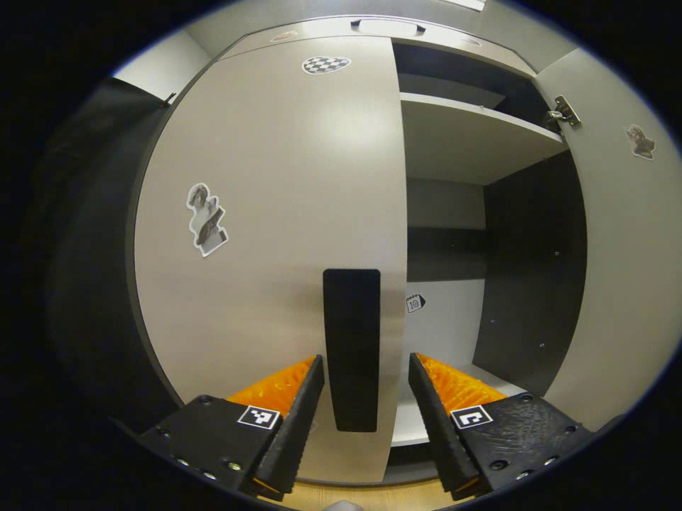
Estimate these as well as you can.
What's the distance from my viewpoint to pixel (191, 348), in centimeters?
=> Roughly 16.0 cm.
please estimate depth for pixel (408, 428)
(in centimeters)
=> The camera is 22.0 cm from pixel (408, 428).
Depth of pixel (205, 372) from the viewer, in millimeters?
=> It's about 159 mm away.
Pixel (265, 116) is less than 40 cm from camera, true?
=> Yes
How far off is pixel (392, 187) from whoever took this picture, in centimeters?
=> Around 15.6 cm.
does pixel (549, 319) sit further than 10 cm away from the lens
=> Yes
